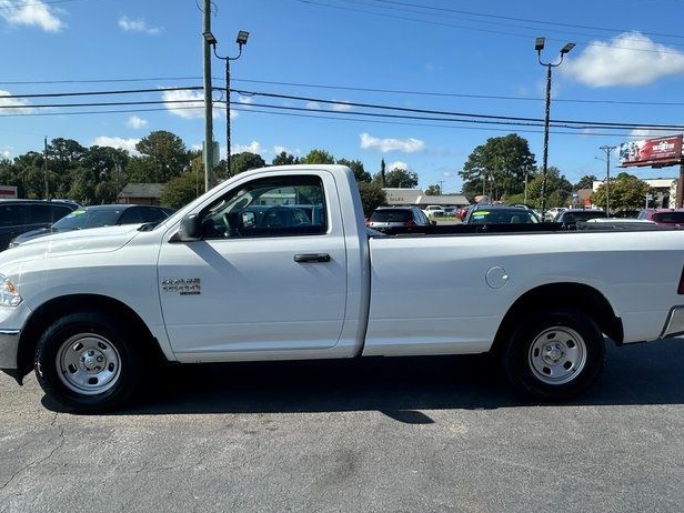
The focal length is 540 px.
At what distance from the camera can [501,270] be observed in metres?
4.35

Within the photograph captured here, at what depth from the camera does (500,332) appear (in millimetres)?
4617

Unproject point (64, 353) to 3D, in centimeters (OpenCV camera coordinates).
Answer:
(-224, 78, 435)

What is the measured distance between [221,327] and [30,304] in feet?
4.86

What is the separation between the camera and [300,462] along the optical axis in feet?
11.8

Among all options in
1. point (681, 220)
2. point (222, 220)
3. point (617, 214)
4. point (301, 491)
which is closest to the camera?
point (301, 491)

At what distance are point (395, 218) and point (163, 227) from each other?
45.2ft

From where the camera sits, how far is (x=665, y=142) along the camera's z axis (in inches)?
2538

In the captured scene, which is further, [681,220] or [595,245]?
[681,220]

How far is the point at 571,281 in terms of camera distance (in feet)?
14.5

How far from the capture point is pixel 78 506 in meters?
3.07

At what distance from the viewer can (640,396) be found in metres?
4.78

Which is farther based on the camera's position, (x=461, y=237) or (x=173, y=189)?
(x=173, y=189)

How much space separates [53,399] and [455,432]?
3.32 metres

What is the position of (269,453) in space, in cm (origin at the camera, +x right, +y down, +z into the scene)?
(-50, 136, 371)

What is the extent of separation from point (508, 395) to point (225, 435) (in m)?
2.49

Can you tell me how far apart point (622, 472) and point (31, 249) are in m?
4.61

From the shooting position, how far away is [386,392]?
487 cm

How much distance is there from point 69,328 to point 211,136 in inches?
539

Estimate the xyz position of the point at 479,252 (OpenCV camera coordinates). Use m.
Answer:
(1.11, -0.03, 4.35)

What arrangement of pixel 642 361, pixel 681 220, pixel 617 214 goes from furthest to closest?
1. pixel 617 214
2. pixel 681 220
3. pixel 642 361

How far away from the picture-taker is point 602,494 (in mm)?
3154

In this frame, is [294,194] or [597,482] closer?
[597,482]
